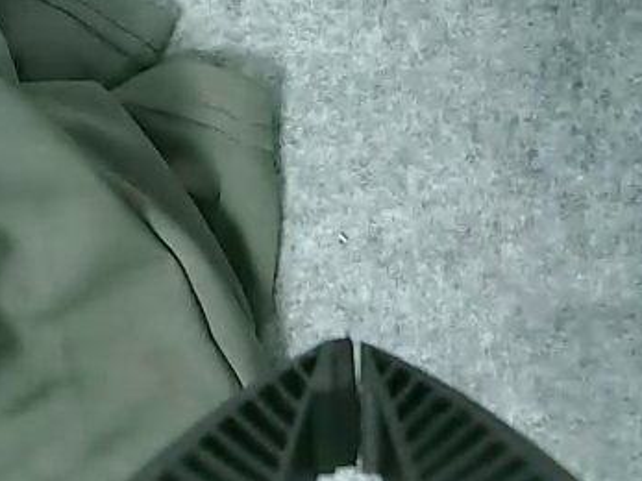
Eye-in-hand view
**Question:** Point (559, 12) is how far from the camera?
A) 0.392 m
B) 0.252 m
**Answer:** B

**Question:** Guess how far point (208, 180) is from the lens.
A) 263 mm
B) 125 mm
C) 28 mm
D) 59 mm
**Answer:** A

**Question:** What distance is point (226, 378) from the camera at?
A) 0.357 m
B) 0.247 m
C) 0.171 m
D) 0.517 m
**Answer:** B

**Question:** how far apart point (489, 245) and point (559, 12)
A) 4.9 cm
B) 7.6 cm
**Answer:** B

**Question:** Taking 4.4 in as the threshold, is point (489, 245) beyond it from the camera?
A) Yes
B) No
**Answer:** A

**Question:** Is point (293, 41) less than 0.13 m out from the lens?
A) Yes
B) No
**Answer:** B

